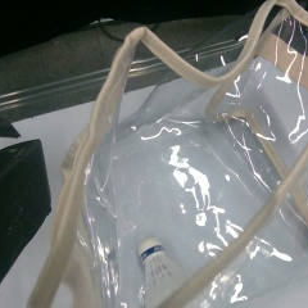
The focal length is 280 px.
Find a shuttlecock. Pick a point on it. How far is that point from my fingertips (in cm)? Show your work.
Where the fingertips would meet: pixel (188, 170), depth ≈ 11.2 cm
Shuttlecock: pixel (156, 257), depth ≈ 29.8 cm
Ahead = object depth − fingertip depth = 29.8 − 11.2 = 18.6 cm
Right of the fingertips ≈ -2.0 cm
Down from the fingertips ≈ 10.4 cm
Straight-line distance = √(ahead² + right² + down²) = √(18.6² + (-2.0)² + 10.4²) = 21.4 cm
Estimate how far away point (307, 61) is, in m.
0.28
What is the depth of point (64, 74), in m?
1.23
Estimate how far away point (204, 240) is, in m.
0.30
